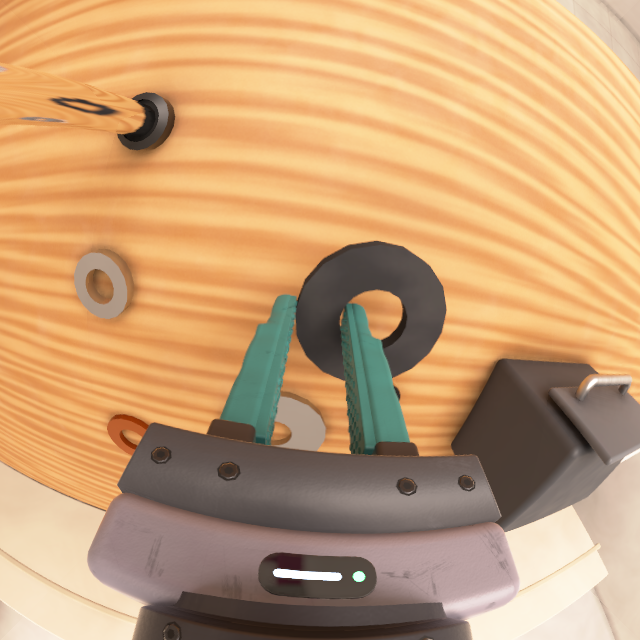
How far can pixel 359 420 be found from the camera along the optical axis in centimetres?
8.8

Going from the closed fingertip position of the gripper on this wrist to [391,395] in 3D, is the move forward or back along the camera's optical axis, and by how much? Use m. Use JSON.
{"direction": "back", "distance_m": 0.072}

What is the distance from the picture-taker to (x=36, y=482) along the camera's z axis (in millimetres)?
578

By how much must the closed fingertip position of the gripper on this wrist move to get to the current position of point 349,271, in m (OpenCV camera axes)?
(0.016, -0.021, -0.016)

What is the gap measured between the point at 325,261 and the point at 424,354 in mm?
86

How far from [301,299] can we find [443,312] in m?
0.084

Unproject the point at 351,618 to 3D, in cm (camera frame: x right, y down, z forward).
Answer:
(0.4, 3.8, 2.4)

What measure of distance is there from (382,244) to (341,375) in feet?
0.277

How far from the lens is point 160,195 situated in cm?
18.3

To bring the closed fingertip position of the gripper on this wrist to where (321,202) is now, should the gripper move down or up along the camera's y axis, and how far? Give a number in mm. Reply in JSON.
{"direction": "up", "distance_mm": 78}

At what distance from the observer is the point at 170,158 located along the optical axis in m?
0.172

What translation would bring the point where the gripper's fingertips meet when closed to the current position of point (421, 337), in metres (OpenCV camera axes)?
(0.062, 0.015, 0.005)

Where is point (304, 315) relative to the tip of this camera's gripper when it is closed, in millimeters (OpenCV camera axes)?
(-8, 2, -5)

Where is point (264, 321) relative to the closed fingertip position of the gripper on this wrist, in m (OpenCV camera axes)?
(-0.044, 0.006, 0.068)

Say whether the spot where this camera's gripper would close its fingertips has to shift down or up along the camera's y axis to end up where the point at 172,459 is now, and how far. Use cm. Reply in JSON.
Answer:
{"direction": "down", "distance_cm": 3.3}

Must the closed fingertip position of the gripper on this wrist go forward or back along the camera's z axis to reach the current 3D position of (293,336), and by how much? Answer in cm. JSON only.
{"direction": "forward", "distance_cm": 7.6}

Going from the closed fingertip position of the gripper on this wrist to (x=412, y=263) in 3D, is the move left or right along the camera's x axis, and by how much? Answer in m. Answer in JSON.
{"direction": "right", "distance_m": 0.050}

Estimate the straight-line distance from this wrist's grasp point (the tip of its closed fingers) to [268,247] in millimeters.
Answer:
73

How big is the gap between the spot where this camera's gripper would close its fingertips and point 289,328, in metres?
0.040

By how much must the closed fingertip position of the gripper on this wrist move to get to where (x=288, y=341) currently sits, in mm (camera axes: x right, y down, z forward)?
(-13, 13, -45)
